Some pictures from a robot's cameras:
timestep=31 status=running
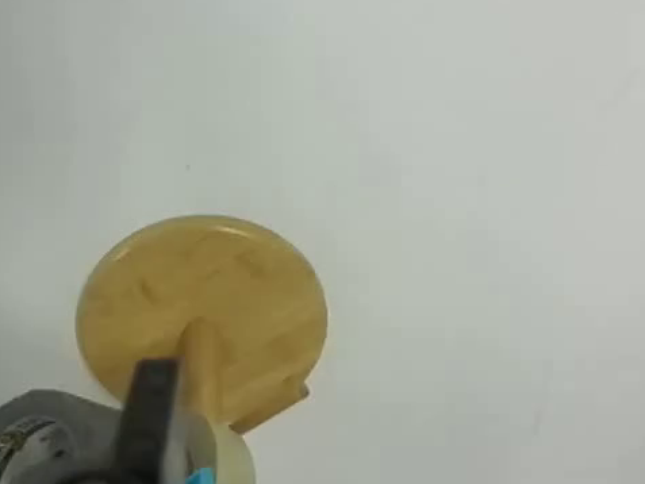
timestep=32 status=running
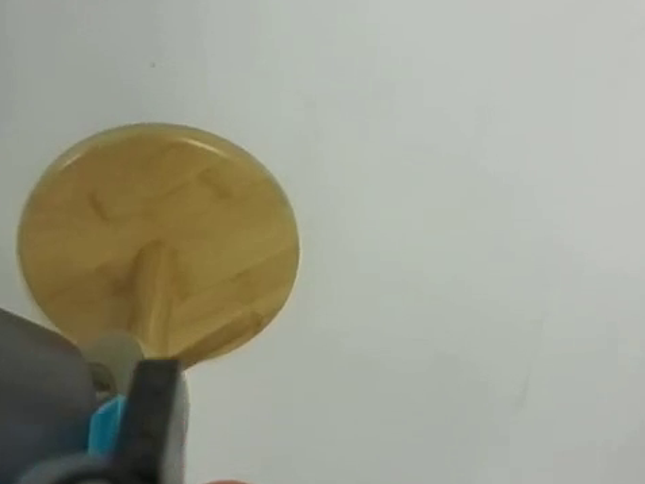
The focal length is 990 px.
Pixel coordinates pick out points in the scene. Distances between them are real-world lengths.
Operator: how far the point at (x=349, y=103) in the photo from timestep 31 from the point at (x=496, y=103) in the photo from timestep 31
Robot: approx. 8.8cm
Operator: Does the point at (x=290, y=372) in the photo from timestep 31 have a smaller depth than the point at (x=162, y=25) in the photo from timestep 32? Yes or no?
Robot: no
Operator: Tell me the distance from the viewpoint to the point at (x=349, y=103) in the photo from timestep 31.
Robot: approx. 59.3cm
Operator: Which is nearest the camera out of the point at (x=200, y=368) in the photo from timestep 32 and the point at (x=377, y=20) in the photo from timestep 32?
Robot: the point at (x=377, y=20) in the photo from timestep 32
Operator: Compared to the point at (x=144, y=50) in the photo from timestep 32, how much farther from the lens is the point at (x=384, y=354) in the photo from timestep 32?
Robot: approx. 11.9cm
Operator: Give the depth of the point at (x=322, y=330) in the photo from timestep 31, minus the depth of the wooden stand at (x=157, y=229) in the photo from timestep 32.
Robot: 9.7cm
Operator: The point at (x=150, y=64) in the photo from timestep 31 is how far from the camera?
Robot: approx. 56.7cm
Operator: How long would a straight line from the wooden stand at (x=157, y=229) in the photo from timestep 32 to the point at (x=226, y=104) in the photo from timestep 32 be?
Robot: approx. 8.3cm
